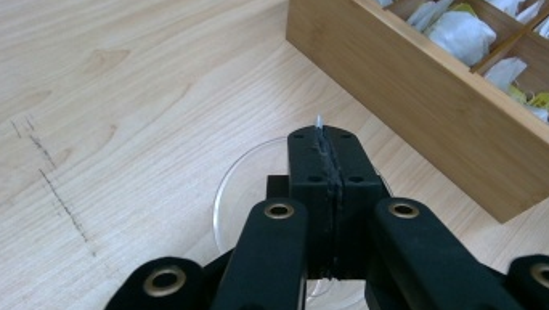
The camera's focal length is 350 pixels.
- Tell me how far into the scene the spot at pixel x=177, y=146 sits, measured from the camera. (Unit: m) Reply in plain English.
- The camera is separated from the spot at pixel x=177, y=146 by 0.252 m.
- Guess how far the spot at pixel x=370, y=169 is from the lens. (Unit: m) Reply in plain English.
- The range from the camera to the spot at pixel x=370, y=169 is 0.095 m.
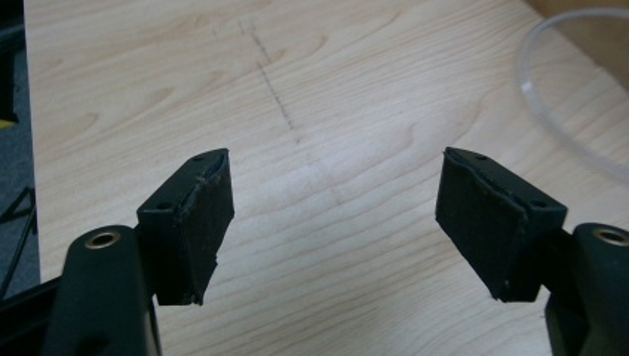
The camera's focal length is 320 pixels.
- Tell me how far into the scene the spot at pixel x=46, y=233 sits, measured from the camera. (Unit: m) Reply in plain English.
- The camera is separated from the spot at pixel x=46, y=233 by 0.175 m.
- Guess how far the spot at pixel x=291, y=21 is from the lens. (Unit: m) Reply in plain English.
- The range from the camera to the spot at pixel x=291, y=21 is 0.248 m.
